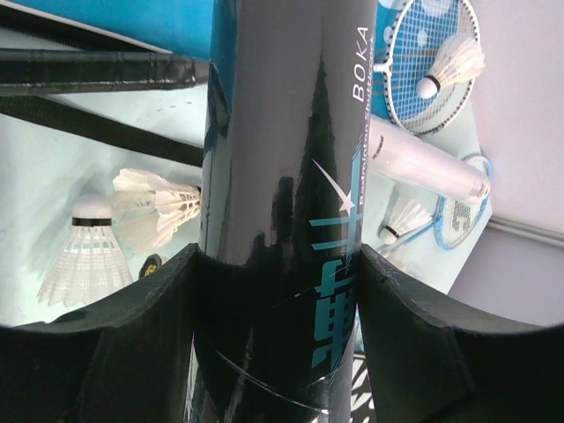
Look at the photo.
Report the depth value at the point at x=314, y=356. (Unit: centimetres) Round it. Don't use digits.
Twelve centimetres.
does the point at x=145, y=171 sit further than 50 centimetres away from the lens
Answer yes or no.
No.
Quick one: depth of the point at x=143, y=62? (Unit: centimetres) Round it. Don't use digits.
Twenty-three centimetres.
